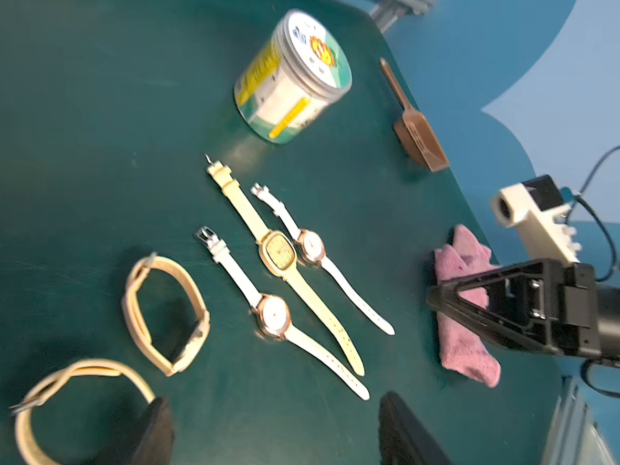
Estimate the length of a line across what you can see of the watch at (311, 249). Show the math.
Real size ≈ 15.6 cm
Endpoints: (259, 184), (362, 312)
Size in pixels = √((362 - 259)² + (312 - 184)²) = 164 px
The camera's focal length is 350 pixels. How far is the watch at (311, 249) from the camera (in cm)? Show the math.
Depth = focal length × real size / size in pixels = 350 × 15.6 / 164 = 33.3 cm
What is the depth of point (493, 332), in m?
0.295
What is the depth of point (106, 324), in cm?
21.0
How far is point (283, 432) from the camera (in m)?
0.253
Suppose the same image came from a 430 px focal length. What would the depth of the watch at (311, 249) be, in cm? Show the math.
Depth = focal length × real size / size in pixels = 430 × 15.6 / 164 = 40.9 cm
